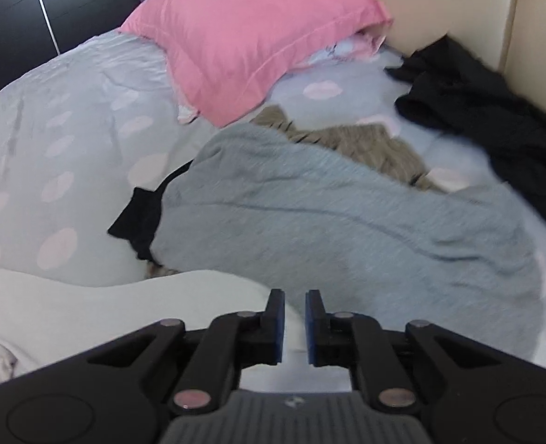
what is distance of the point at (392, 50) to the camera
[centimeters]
The camera is 70.1 centimeters from the point at (392, 50).
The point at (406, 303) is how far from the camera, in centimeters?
Approximately 25.3 centimeters.
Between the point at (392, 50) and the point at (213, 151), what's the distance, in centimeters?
About 56.4 centimeters apart.
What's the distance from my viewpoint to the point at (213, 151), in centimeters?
Maybe 37.9 centimeters.
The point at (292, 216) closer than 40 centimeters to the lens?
yes
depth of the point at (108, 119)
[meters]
0.668 meters or so.
